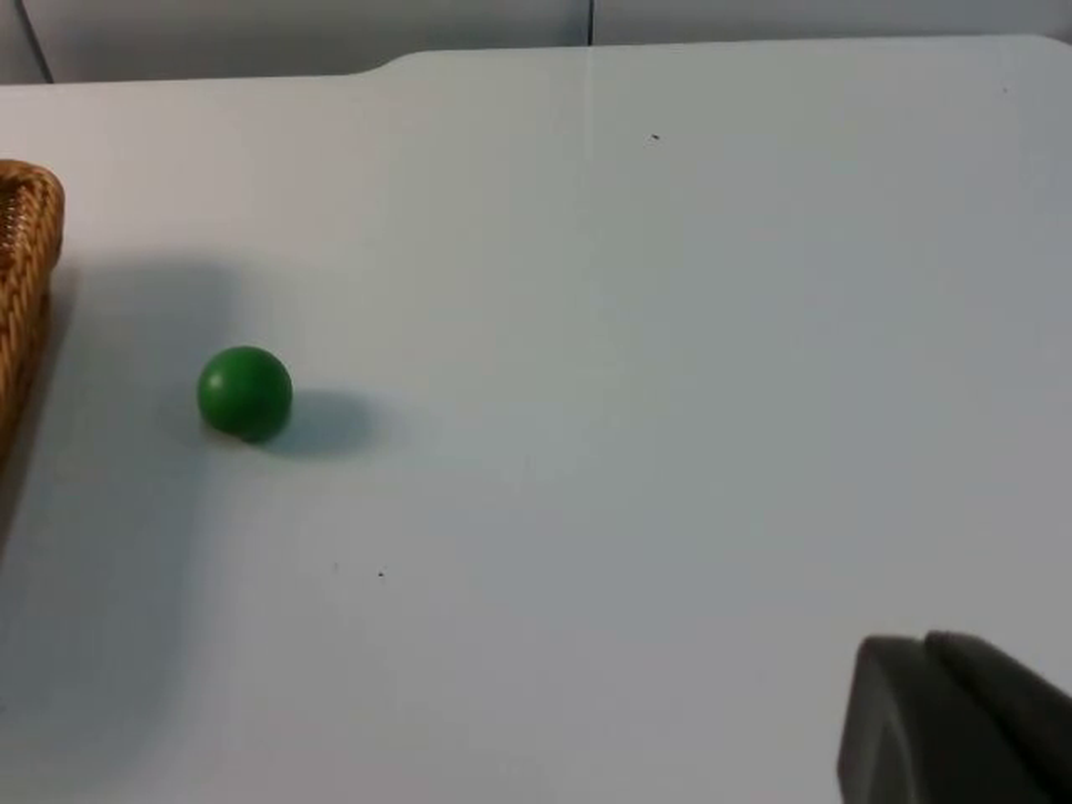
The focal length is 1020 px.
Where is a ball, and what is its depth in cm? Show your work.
Pixel: (245, 394)
Opposite edges: (196, 396), (292, 396)
Size in the image = 292 - 196 = 96 px
Physical size ~ 4.2 cm
Distance from the camera = focal length * physical size / size in the image = 1020 * 4.2 / 96 = 44.6 cm
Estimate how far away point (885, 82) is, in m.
0.710
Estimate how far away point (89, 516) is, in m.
0.462
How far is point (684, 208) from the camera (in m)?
0.616
